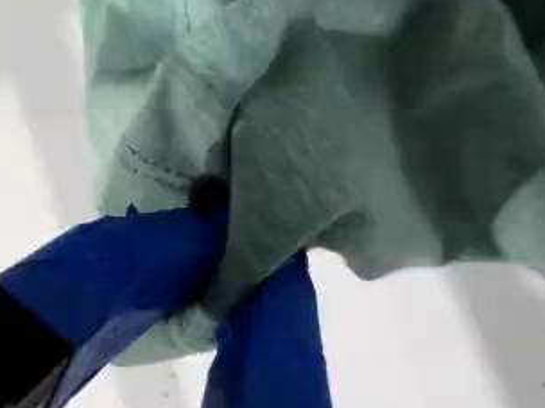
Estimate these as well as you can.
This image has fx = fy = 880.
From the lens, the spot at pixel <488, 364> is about 241 mm away.
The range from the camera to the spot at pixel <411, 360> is 253 mm.
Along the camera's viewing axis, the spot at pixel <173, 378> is 305 mm out.
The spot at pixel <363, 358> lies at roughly 261 mm from the camera.
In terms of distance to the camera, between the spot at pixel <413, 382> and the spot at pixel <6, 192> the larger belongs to the spot at pixel <6, 192>.
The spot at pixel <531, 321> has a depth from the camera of 232 mm.
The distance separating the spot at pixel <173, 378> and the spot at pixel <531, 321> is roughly 129 mm.
